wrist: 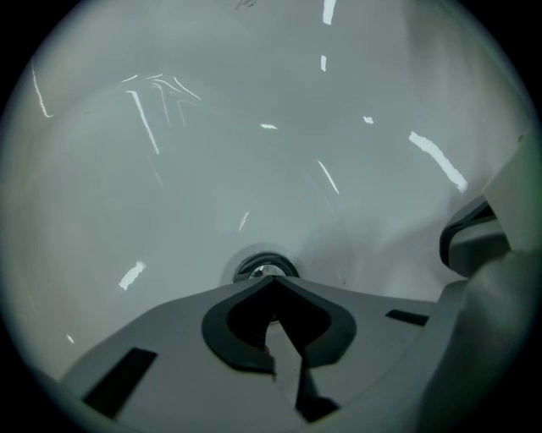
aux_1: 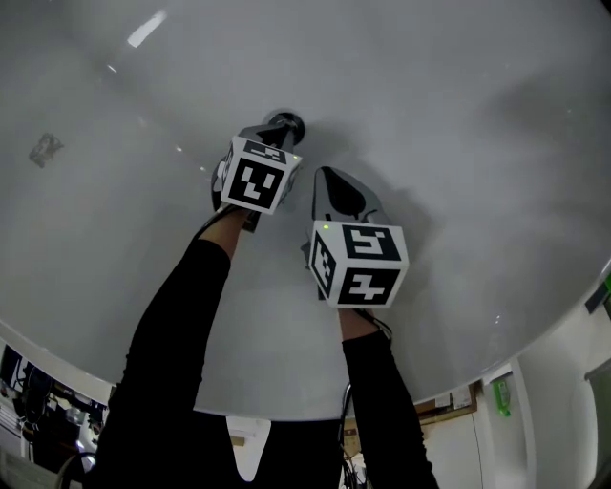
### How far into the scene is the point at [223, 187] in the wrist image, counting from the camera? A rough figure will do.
~13 centimetres

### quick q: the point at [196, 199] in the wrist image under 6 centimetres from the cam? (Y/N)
N

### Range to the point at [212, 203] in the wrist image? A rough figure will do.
~13 centimetres

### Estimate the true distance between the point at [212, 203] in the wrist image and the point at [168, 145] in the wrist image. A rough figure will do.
~10 centimetres

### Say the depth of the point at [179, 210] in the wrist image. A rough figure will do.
~12 centimetres

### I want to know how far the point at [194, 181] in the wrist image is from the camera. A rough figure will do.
~13 centimetres

